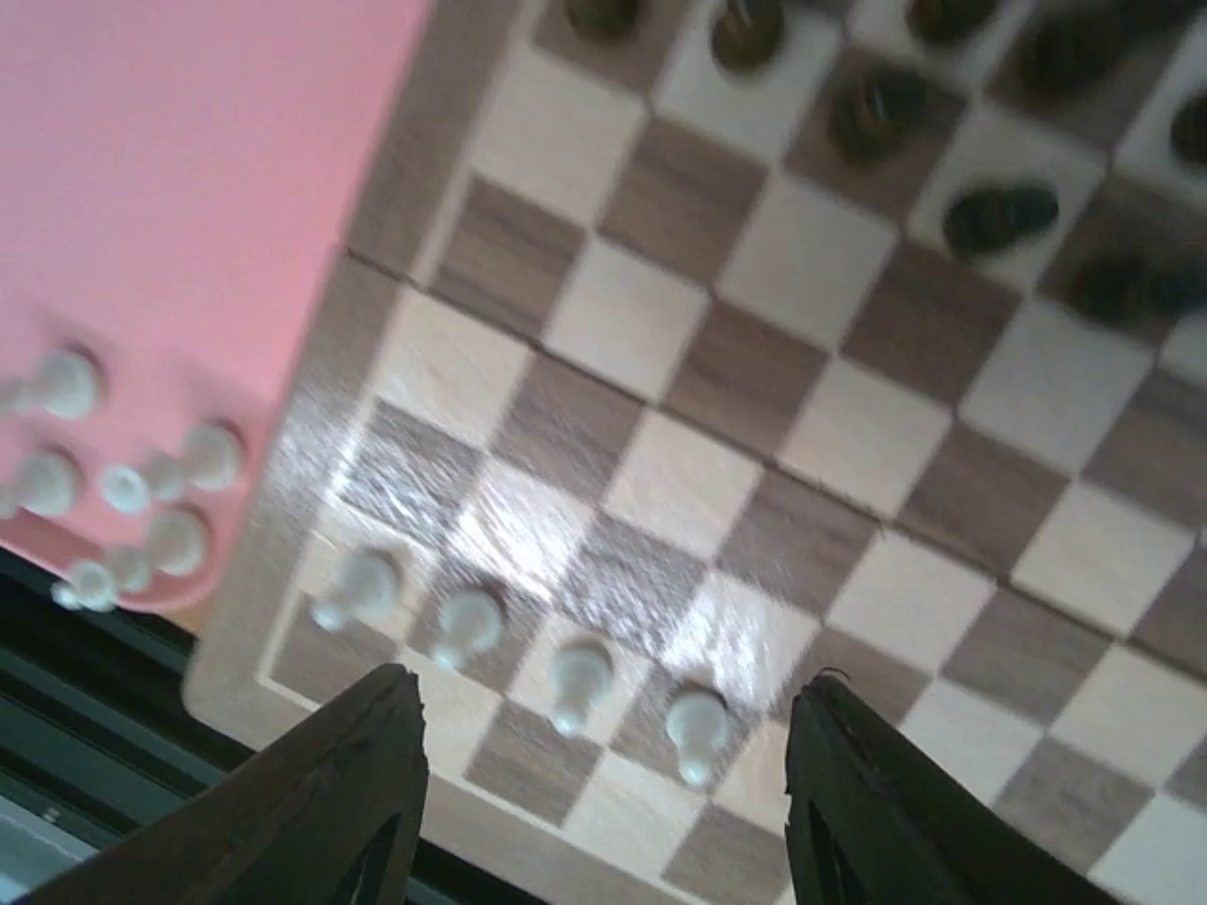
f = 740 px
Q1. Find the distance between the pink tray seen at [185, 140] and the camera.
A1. 197mm

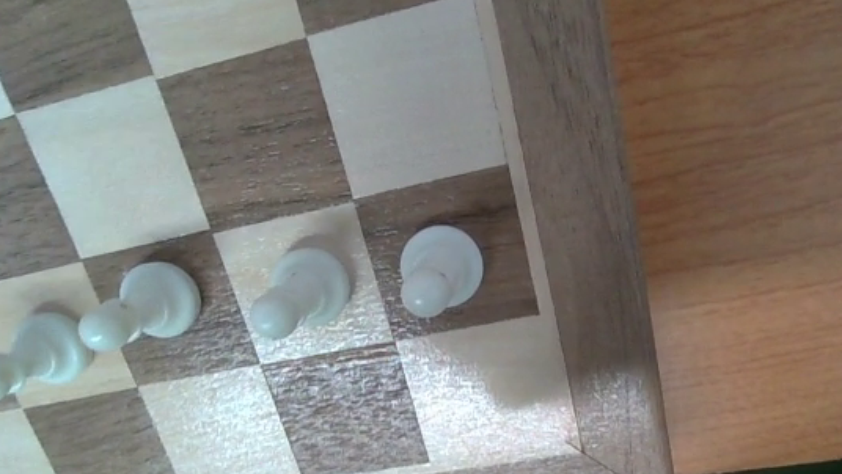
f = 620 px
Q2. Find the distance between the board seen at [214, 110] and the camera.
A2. 116mm

